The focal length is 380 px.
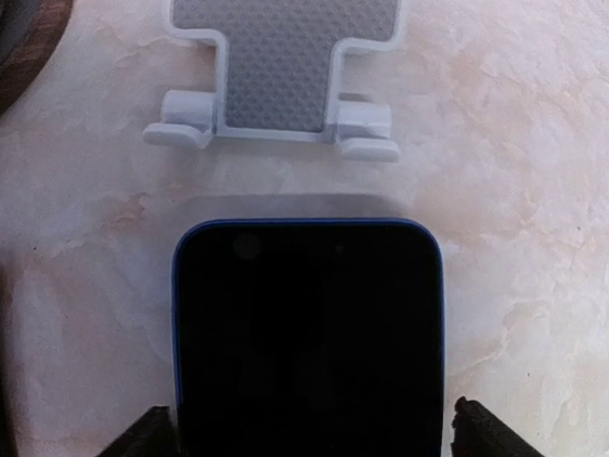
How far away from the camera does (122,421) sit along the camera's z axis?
0.095 meters

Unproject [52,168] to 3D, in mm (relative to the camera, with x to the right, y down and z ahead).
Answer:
(-84, -20, 108)

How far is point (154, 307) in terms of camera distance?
10.2cm

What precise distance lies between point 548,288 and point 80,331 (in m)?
0.150

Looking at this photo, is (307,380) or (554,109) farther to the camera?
(554,109)

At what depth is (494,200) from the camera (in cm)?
11.4

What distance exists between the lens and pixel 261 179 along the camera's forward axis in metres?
0.110

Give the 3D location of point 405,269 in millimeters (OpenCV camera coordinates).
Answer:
(26, 11, 97)

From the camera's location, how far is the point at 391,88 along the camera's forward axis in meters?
0.119

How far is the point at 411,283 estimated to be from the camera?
97 mm

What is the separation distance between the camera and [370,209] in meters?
0.111

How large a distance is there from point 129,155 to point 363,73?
80mm

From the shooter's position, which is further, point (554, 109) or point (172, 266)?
point (554, 109)

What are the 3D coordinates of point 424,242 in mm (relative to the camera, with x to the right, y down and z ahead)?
(32, 4, 98)

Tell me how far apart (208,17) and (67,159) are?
6.5cm

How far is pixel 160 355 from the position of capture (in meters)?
0.100

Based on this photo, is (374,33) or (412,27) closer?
(374,33)

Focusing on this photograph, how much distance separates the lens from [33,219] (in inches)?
4.10

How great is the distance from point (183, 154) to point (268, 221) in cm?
3.6

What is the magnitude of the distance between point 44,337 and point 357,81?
0.425ft
